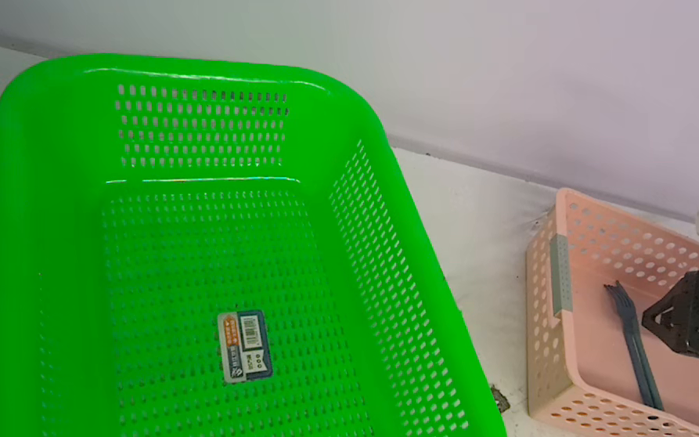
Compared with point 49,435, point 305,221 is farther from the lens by 22.0 cm.
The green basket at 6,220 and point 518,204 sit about 48.0 cm from each other.
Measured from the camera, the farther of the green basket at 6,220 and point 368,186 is point 368,186.
